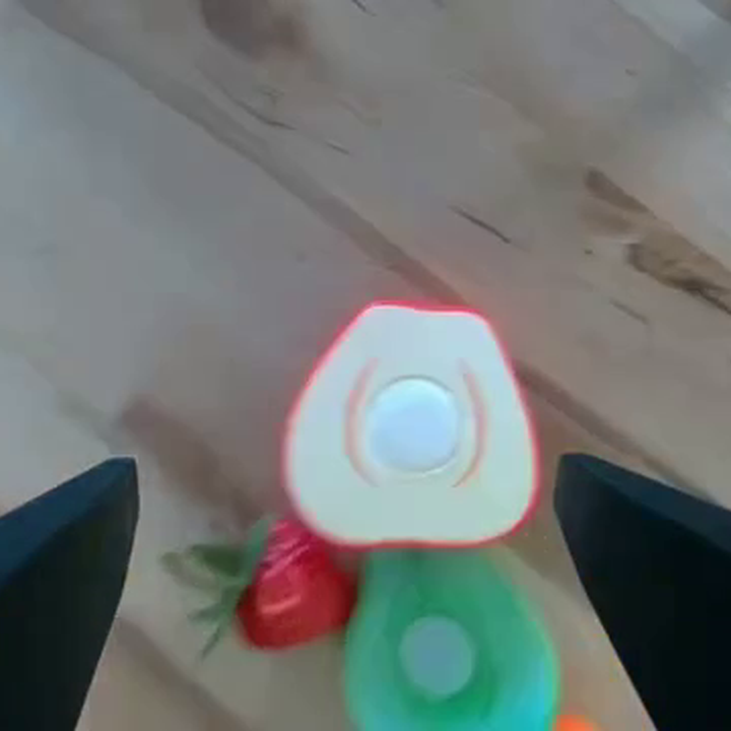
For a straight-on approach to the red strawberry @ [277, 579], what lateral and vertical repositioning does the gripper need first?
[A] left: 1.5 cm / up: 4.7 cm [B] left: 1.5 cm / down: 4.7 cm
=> [B]
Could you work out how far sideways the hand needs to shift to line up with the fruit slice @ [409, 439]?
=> right: 1.4 cm
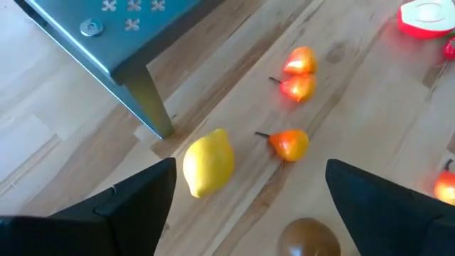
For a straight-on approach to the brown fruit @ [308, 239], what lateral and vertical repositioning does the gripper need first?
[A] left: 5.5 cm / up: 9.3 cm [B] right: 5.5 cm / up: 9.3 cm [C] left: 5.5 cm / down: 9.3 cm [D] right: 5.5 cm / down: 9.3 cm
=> [D]
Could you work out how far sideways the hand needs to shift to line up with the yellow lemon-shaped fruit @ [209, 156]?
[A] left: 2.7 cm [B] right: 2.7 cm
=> [A]
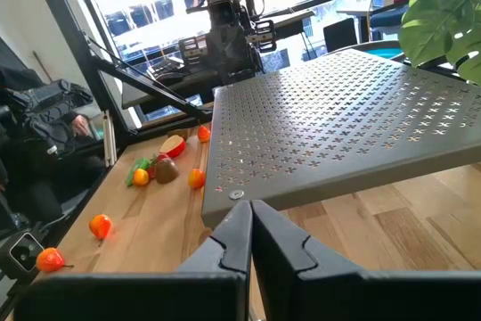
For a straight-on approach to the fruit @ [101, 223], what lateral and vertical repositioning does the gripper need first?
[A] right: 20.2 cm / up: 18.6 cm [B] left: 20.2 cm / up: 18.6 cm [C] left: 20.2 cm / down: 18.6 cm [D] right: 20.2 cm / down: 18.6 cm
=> [C]
